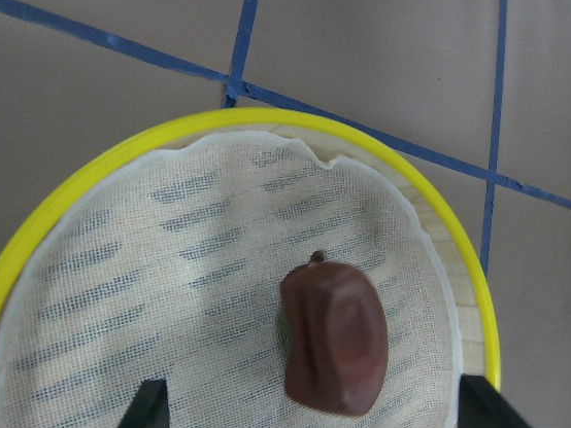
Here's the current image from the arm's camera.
### Estimate the camera's range to point (73, 21). Give it in cm.
27.4 centimeters

### the camera and point (375, 110) more than 20 centimeters apart? (Y/N)
Y

### Quick one: point (464, 135) nearer the lens than point (221, 427)? (Y/N)
N

